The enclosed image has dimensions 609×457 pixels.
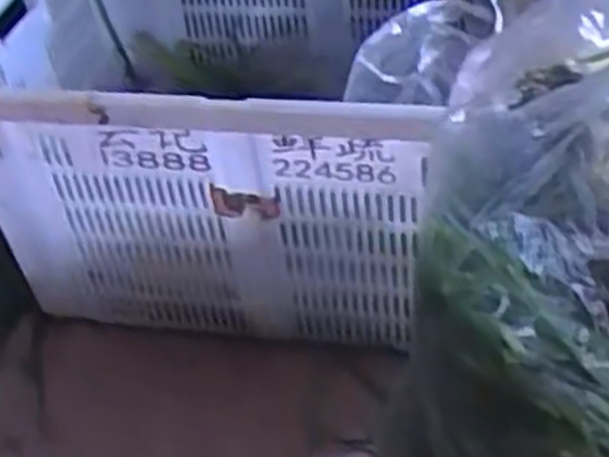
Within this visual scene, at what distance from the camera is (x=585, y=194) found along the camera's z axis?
0.51 metres

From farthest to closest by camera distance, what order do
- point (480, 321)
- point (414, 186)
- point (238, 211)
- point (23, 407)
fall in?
point (23, 407) → point (238, 211) → point (414, 186) → point (480, 321)

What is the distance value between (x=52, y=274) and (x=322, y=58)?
17.98 inches

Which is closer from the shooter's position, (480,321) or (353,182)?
(480,321)

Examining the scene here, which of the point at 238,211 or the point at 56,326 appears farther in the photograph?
the point at 56,326

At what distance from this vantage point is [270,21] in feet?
4.22

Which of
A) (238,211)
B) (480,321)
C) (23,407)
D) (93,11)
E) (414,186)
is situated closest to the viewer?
(480,321)

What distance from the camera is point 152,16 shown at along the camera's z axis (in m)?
1.28

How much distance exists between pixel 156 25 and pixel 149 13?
2.0cm

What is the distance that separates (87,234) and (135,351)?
0.536 feet

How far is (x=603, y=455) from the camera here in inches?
21.79

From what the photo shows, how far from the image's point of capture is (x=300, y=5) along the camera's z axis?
123.7cm

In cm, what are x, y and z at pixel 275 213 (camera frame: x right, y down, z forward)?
(-2.9, -1.5, 93.7)

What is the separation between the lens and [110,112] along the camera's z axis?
2.849ft

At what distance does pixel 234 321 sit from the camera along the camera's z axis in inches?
41.95

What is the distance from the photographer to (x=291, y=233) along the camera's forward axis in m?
0.95

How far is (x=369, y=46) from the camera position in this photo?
0.98 meters

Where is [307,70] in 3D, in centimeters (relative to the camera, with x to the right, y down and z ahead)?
(0.4, -21.0, 126.5)

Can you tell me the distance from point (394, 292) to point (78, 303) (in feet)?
1.23

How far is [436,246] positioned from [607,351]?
0.11 meters

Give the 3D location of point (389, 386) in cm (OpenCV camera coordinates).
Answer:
(9.2, 17.1, 103.1)

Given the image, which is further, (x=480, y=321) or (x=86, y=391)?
(x=86, y=391)

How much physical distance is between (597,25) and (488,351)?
0.707 feet
